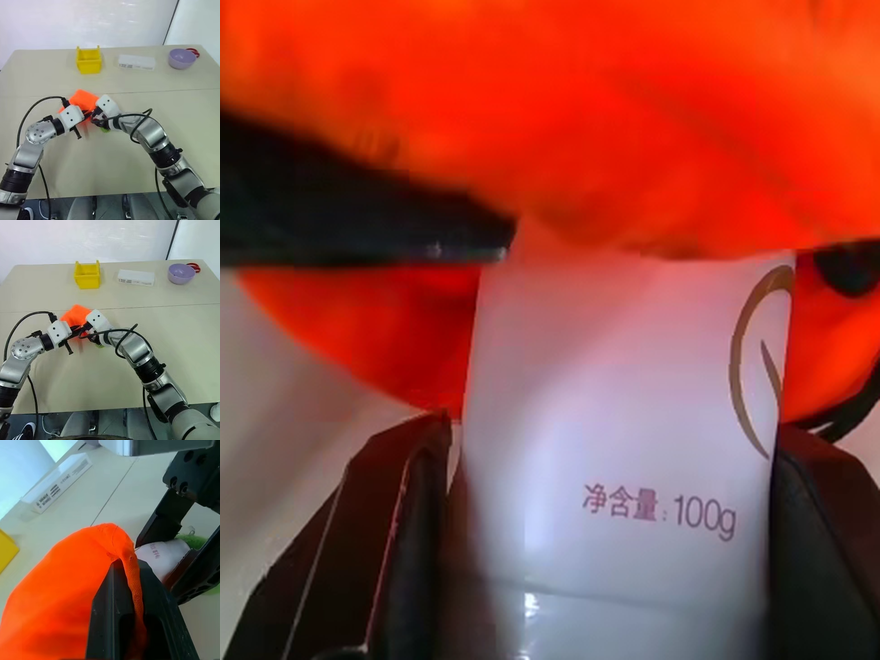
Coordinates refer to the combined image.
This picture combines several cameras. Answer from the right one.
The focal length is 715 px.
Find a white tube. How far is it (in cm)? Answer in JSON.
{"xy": [619, 540], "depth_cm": 7.2}
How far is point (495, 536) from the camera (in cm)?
7.6
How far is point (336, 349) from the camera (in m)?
0.115
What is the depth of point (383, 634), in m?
0.061
